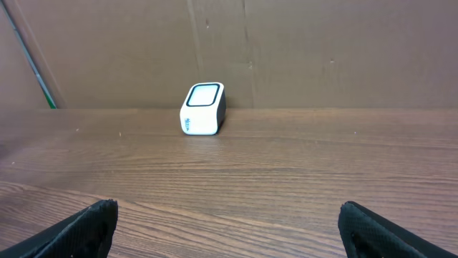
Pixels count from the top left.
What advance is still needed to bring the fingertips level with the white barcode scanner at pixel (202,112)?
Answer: 41.4cm
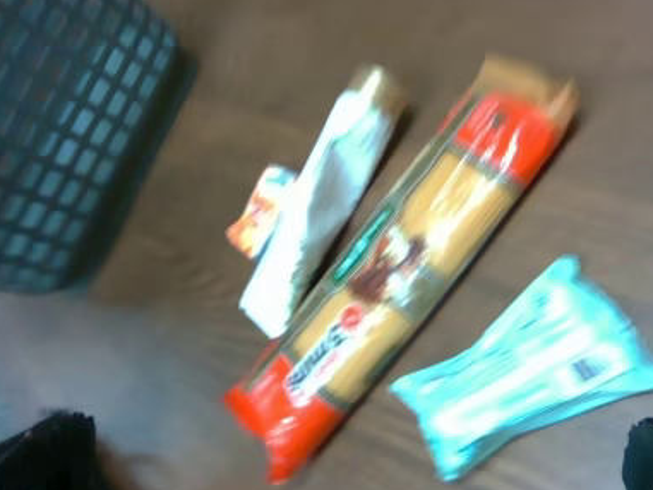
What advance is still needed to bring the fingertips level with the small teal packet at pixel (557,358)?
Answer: 16.7cm
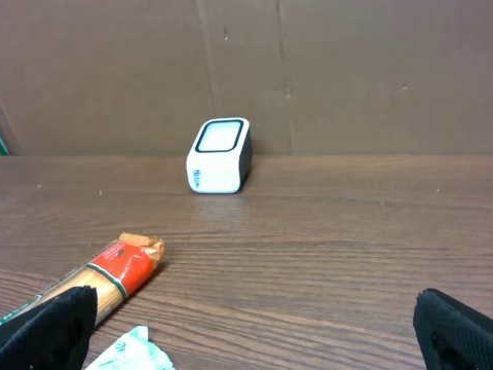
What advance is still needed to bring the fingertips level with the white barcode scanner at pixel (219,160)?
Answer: 41.4cm
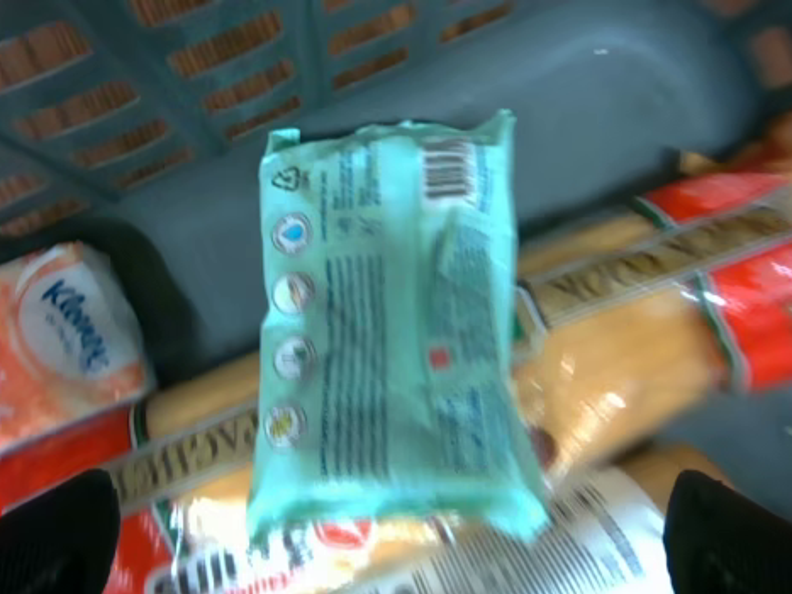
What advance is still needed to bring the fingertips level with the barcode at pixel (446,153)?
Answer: 9.6cm
